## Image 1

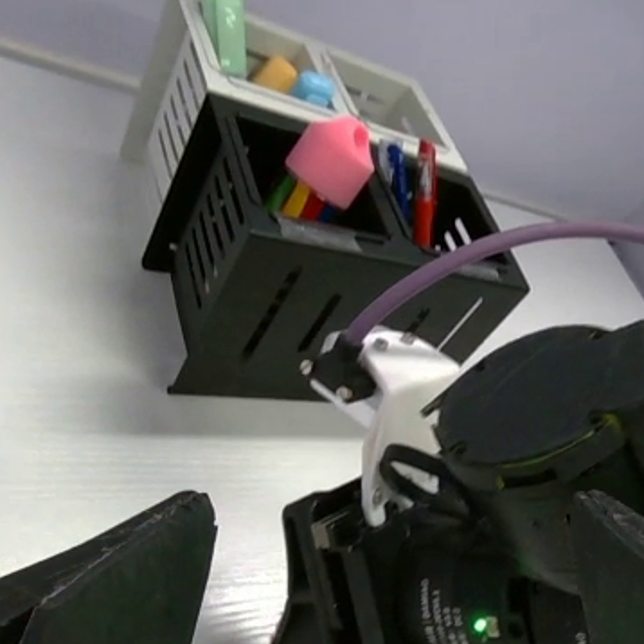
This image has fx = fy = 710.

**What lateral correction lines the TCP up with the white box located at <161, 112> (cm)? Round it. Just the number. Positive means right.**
-16

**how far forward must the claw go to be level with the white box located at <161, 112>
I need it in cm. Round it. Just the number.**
36

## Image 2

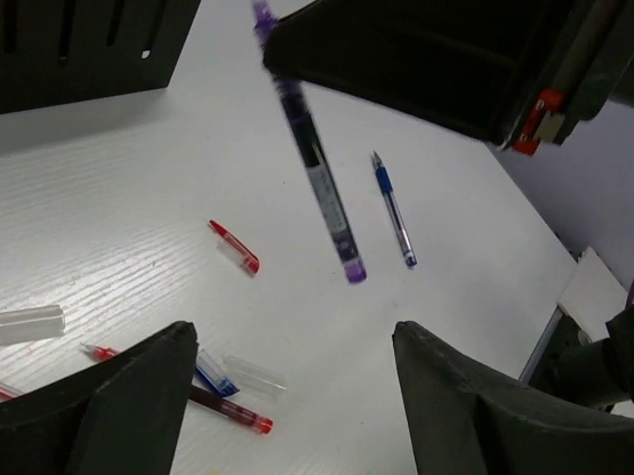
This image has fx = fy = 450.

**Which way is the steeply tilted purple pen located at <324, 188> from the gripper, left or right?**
right

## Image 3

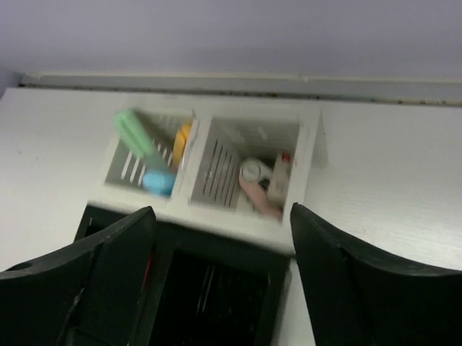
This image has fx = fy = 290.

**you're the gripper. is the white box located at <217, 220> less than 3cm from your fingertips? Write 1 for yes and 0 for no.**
0

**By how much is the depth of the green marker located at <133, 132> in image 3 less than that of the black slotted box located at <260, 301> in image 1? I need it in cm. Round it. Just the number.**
11

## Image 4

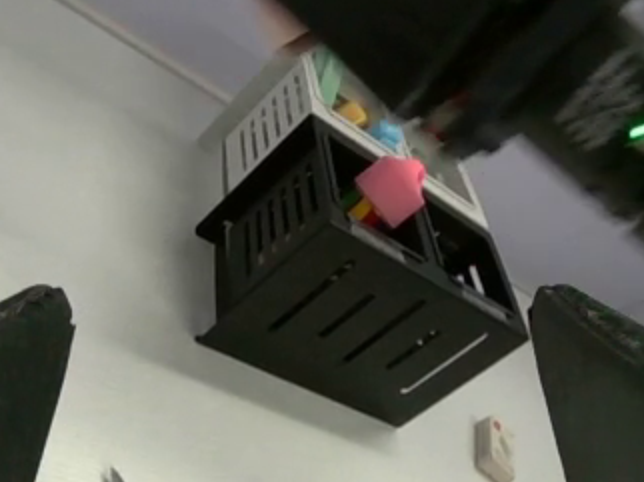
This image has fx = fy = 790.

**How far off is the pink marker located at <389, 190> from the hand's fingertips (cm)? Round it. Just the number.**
35

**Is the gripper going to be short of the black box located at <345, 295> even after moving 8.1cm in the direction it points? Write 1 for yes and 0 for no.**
1

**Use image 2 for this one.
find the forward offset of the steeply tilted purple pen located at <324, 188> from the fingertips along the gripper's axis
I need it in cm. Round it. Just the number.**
5

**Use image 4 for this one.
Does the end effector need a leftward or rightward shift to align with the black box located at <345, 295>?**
right

